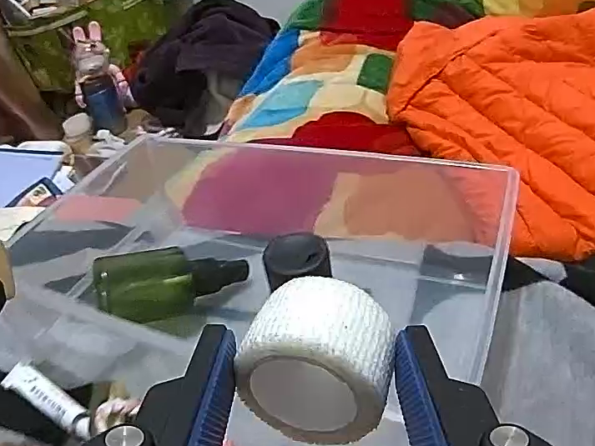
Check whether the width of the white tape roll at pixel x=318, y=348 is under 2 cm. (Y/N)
N.
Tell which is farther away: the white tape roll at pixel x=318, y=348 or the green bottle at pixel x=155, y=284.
The green bottle.
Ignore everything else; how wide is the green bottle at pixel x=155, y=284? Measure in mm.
Approximately 38 mm.
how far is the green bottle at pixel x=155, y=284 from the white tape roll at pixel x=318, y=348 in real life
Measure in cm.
Approximately 19.2 cm.
